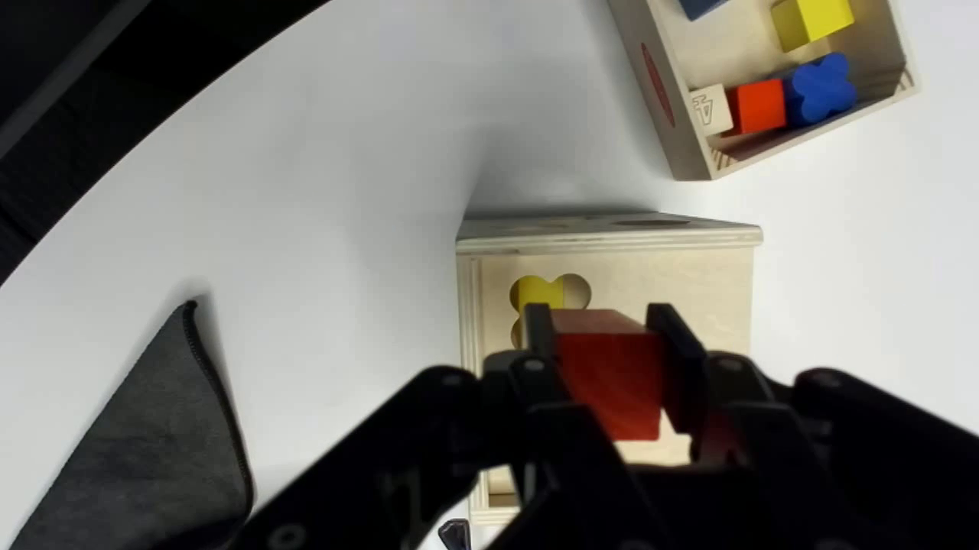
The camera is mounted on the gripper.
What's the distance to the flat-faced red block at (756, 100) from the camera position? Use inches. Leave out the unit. 13.7
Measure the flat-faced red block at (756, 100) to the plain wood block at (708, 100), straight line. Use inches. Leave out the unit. 1.2
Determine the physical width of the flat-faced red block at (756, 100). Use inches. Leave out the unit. 1.3
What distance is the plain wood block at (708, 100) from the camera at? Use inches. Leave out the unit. 13.7
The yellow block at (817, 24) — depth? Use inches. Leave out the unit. 13.5
